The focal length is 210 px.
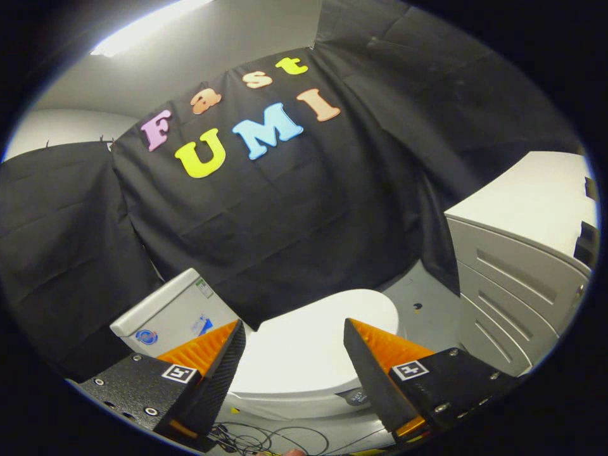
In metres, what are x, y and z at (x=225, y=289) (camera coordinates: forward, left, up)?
(1.087, 0.449, -0.401)

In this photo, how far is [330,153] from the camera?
3.441 feet

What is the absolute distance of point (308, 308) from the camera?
472mm

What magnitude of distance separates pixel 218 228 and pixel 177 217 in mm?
299

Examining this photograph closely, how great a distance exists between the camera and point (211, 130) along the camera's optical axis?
1088 millimetres

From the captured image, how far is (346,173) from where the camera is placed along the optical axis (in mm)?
1048

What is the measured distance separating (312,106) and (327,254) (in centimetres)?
100.2

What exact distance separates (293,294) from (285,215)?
0.492m

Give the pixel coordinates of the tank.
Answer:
[164,313]

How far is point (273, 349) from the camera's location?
0.377m

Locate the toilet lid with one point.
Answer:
[310,354]

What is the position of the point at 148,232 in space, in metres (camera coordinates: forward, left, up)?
(1.062, 0.994, -0.018)

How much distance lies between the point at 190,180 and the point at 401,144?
1211 mm

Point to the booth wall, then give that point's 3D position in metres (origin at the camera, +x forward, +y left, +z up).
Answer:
(278,221), at (1.068, 0.129, 0.036)

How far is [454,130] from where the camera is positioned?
0.597m

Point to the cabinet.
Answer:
[520, 297]

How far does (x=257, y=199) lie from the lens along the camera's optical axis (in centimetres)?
107.1

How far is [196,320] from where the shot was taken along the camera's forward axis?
406 millimetres
